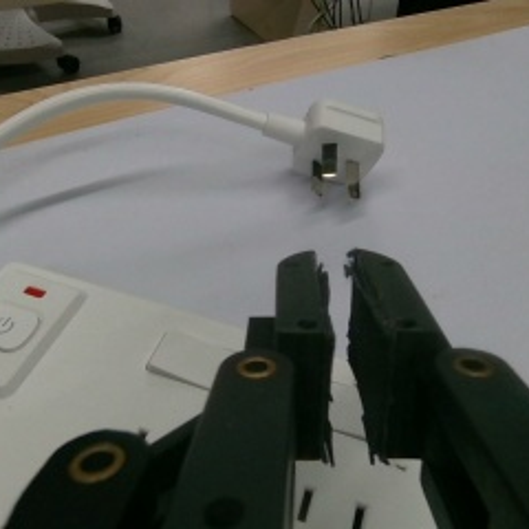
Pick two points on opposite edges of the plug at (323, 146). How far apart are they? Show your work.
Actual size ≈ 5.1 cm
Opposite edges: (265, 129), (375, 162)
Size in the image = sqrt((375 - 265)^2 + (162 - 129)^2) = 115 px
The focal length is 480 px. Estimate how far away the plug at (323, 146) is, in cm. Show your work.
Distance = focal length * actual size / size in the image = 480 * 5.1 / 115 = 21.3 cm
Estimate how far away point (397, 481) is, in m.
0.117
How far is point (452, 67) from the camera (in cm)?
32.9
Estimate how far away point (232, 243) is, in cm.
20.3
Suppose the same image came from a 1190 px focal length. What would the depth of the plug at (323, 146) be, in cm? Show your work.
Distance = focal length * actual size / size in the image = 1190 * 5.1 / 115 = 52.8 cm
